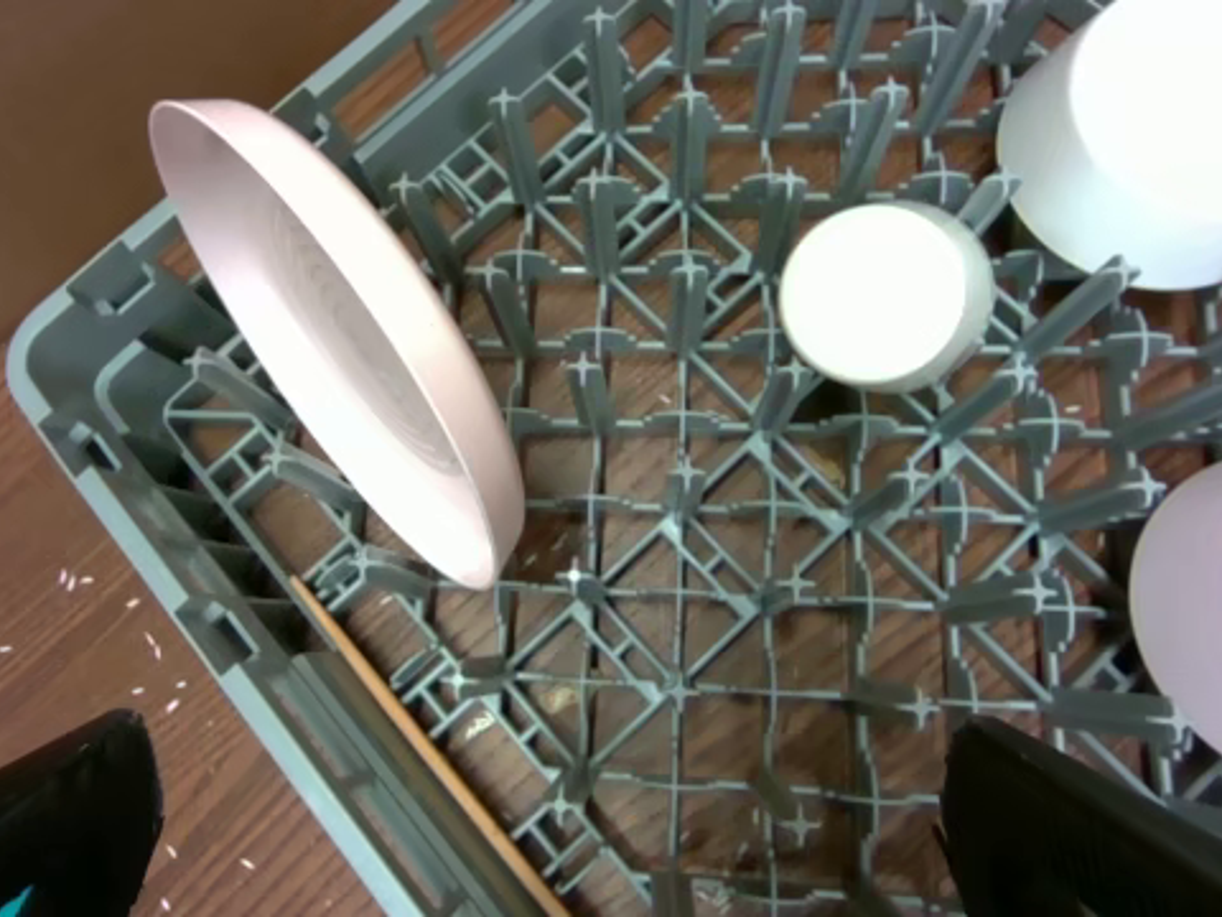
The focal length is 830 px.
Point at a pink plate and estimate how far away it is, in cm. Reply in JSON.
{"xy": [339, 322], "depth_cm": 31.1}
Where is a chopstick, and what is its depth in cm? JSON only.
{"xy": [418, 739], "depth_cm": 34.3}
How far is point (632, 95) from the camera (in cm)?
40.2
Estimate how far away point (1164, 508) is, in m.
0.300
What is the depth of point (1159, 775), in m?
0.315
